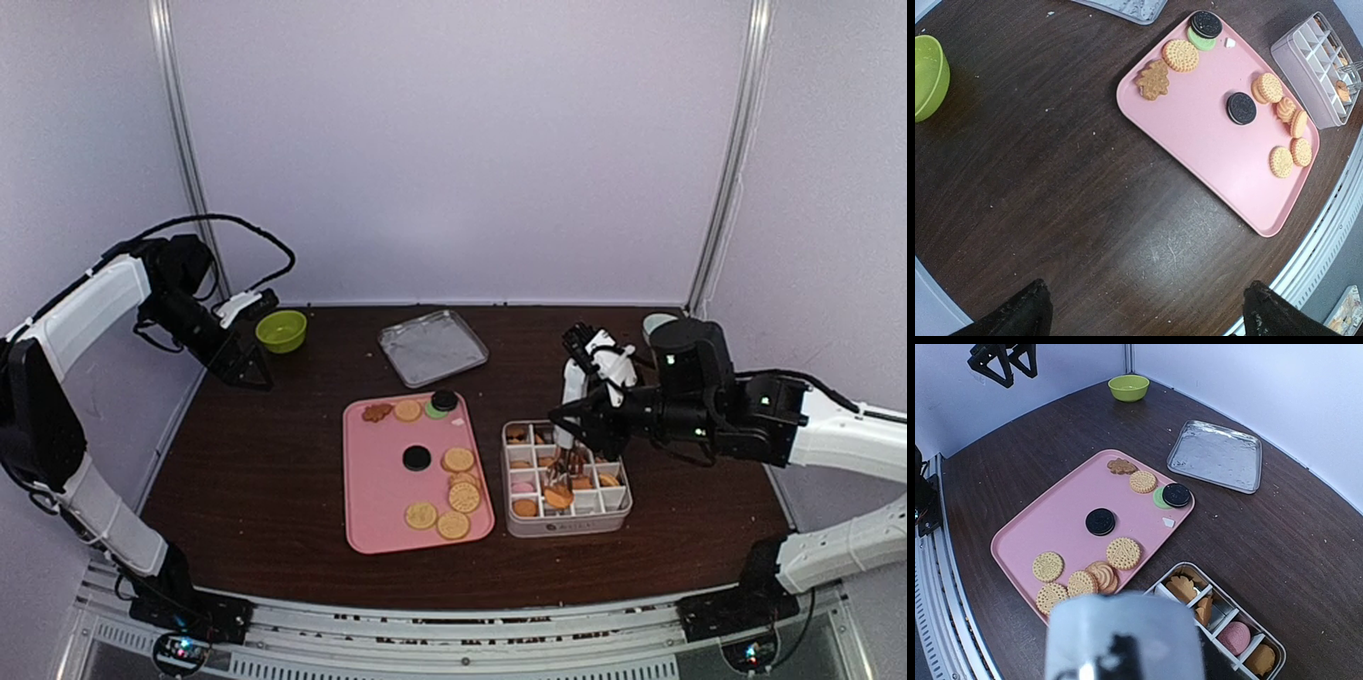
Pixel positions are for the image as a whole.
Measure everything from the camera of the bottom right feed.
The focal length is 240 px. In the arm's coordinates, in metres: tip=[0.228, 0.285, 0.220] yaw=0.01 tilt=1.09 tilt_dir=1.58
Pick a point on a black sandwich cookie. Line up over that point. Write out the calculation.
Black sandwich cookie: at (1101, 521)
Spot straight below the gripper: (1147, 659)
Offset right in the picture ~ -0.067 m
Offset up in the picture ~ 0.200 m
Picture right, in the arm's axes = (cos(yaw), sin(yaw)) = (cos(0.01), sin(0.01)) = (1.000, 0.010)
Picture up, in the arm's axes = (-sin(yaw), cos(yaw)) = (-0.010, 1.000)
Move = offset right * picture right + offset up * picture up = -0.067 * (1.000, 0.010) + 0.200 * (-0.010, 1.000) = (-0.069, 0.199) m
Target = tip + move = (0.228, 0.285) + (-0.069, 0.199) = (0.159, 0.484) m
Length of the move = sqrt((-0.069)**2 + 0.199**2) = 0.211 m
Lined up before the move (within 0.02 m)? 0.211 >= 0.02, so no
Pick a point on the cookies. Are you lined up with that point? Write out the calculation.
Cookies: at (1124, 553)
Spot straight below the gripper: (1147, 659)
Offset right in the picture ~ -0.030 m
Offset up in the picture ~ 0.142 m
Picture right, in the arm's axes = (cos(yaw), sin(yaw)) = (cos(0.01), sin(0.01)) = (1.000, 0.010)
Picture up, in the arm's axes = (-sin(yaw), cos(yaw)) = (-0.010, 1.000)
Move = offset right * picture right + offset up * picture up = -0.030 * (1.000, 0.010) + 0.142 * (-0.010, 1.000) = (-0.031, 0.142) m
Target = tip + move = (0.228, 0.285) + (-0.031, 0.142) = (0.197, 0.427) m
Length of the move = sqrt((-0.031)**2 + 0.142**2) = 0.145 m
Lined up (within 0.02 m)? 0.145 >= 0.02, so no
